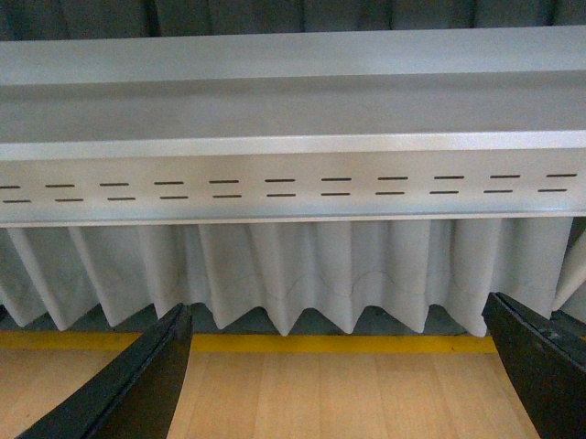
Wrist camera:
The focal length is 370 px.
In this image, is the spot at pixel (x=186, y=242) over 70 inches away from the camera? no
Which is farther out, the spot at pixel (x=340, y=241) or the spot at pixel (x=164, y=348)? the spot at pixel (x=340, y=241)
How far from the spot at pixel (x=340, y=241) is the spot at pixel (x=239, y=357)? 12.5 inches
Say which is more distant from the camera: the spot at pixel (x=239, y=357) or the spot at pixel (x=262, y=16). the spot at pixel (x=239, y=357)
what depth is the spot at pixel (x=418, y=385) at 28.1 inches
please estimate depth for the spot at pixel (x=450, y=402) 26.9 inches
